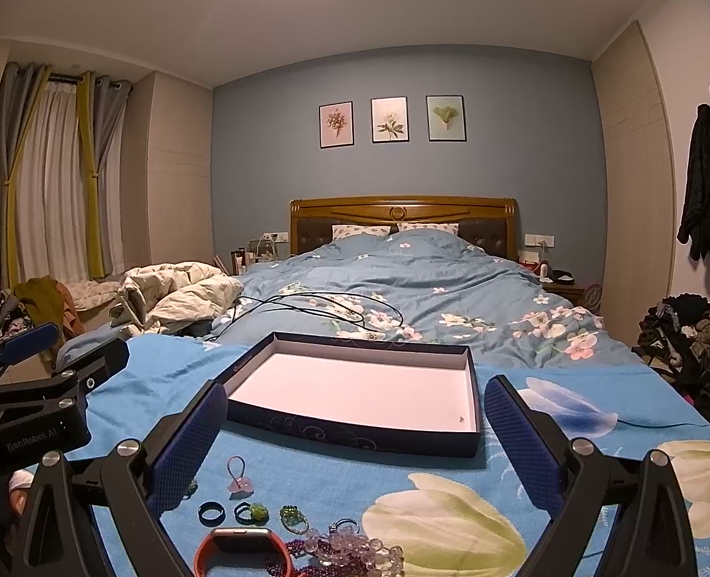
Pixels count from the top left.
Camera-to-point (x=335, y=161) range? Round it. That's 8 feet.
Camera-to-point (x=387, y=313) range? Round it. I'd estimate 3 feet.
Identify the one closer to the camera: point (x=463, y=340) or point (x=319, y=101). That's point (x=463, y=340).
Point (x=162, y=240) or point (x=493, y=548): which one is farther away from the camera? point (x=162, y=240)
